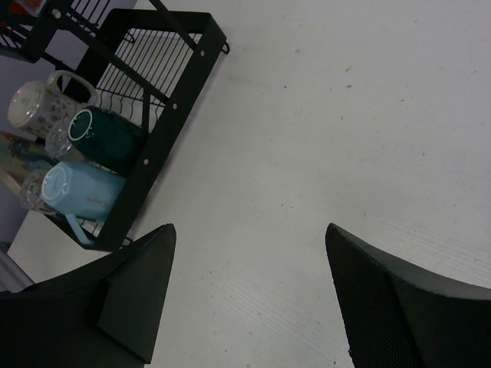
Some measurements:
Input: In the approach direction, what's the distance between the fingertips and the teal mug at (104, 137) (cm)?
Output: 22.8 cm
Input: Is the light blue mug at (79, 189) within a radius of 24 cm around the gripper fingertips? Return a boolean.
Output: False
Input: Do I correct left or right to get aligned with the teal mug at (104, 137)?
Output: Left
